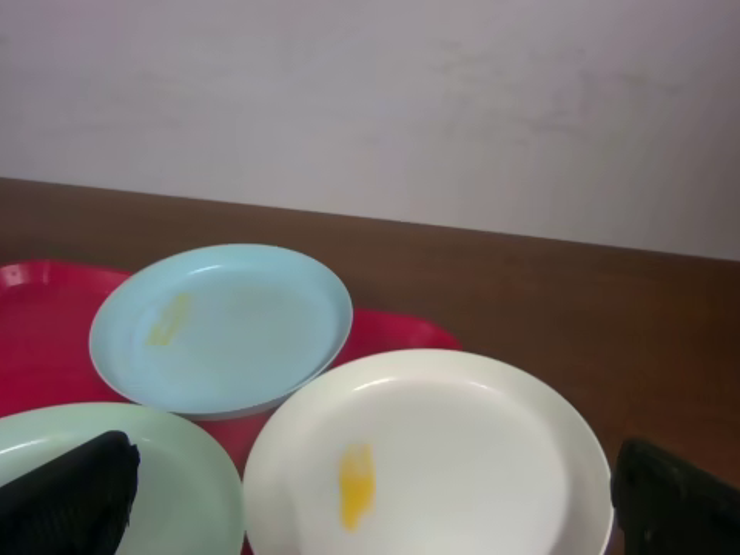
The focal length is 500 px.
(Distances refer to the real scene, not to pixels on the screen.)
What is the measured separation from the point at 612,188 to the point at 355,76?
0.323m

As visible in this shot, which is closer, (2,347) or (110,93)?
(2,347)

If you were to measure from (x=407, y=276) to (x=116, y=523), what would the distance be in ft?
1.401

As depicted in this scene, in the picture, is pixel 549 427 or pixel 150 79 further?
pixel 150 79

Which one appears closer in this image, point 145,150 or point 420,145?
point 420,145

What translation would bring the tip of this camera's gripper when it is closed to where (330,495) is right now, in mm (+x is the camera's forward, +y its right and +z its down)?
(171, -21, 82)

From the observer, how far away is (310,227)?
592 millimetres

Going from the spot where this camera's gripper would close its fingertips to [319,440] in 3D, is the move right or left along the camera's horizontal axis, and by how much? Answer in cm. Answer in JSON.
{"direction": "left", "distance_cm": 3.0}

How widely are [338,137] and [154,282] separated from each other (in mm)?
285

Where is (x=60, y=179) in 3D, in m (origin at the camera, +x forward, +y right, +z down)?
(0.659, -0.410, -0.130)

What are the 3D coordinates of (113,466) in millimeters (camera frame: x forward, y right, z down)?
(88, -45, 33)

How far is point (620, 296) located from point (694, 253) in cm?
18.4

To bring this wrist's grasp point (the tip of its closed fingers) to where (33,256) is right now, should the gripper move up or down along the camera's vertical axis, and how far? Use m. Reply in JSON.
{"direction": "up", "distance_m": 0.055}

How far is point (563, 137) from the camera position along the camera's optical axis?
55.7 cm

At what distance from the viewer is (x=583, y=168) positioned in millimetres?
572

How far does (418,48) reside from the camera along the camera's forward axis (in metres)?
0.531

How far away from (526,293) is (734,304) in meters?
0.217

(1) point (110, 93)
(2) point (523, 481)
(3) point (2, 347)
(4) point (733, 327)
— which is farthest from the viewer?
(1) point (110, 93)

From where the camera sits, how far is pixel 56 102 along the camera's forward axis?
0.609 m

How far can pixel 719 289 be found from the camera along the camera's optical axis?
0.529 metres

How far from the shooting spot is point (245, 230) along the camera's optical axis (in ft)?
1.887

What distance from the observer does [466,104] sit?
0.552m

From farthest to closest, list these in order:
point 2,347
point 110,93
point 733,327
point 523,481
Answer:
point 110,93 → point 733,327 → point 2,347 → point 523,481

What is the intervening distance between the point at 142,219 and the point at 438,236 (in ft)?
1.137

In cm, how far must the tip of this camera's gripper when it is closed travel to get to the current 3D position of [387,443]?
21.0

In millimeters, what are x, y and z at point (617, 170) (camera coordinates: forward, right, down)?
(567, 283, -123)

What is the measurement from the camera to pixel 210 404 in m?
0.326
